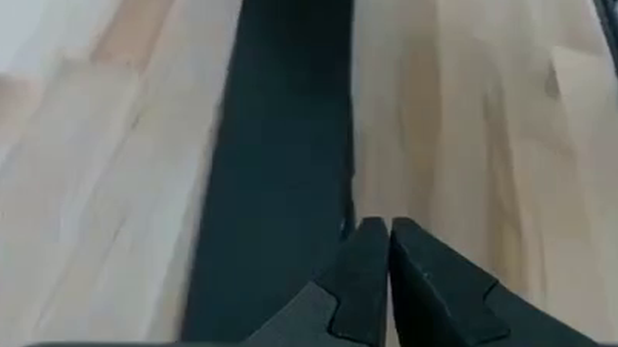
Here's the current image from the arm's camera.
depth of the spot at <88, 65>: 290 millimetres
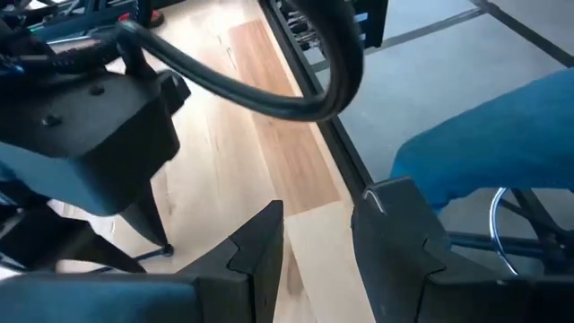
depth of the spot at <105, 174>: 98 millimetres
